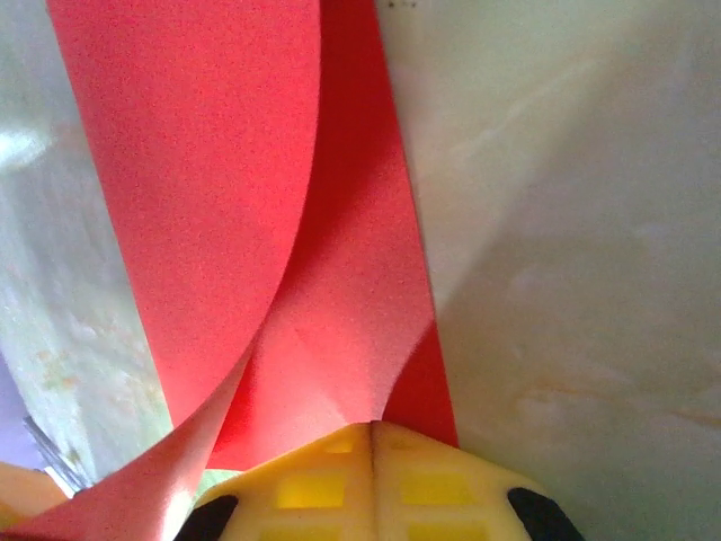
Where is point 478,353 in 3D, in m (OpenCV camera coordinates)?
(0.018, 0.013, 0.069)

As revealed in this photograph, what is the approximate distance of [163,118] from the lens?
100 mm

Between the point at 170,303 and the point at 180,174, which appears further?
the point at 170,303

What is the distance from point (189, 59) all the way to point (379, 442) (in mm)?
83

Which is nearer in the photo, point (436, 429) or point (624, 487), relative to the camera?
point (624, 487)

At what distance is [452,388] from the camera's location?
75 mm

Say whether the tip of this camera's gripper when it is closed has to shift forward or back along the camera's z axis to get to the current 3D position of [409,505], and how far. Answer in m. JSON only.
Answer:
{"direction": "back", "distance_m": 0.032}

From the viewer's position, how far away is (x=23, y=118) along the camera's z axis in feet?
0.561

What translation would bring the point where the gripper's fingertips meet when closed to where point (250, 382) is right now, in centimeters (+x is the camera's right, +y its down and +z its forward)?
(-3.2, -0.7, 2.4)

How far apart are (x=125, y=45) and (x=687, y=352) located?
0.121 m

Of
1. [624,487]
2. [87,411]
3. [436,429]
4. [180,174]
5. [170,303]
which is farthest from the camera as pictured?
[87,411]

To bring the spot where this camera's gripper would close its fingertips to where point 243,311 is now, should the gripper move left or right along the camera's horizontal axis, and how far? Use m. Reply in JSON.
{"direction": "left", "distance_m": 0.031}

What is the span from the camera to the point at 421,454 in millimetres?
75

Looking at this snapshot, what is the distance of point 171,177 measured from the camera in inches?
4.28

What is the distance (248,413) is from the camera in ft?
0.405

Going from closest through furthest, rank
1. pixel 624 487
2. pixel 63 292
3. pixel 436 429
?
pixel 624 487, pixel 436 429, pixel 63 292

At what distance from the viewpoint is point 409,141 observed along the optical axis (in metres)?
0.064

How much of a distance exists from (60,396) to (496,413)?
1.246ft

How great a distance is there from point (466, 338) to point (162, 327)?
11.7 centimetres

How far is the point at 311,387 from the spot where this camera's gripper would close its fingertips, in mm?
18

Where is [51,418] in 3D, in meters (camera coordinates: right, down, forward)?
(-0.299, 0.141, 0.416)

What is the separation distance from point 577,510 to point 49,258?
248 mm

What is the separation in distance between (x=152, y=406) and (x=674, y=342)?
0.642 feet

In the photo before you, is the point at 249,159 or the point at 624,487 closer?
the point at 624,487

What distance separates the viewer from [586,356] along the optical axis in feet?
0.191

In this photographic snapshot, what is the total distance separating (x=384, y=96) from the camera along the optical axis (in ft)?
0.210

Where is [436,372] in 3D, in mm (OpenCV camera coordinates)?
(13, 18, 76)
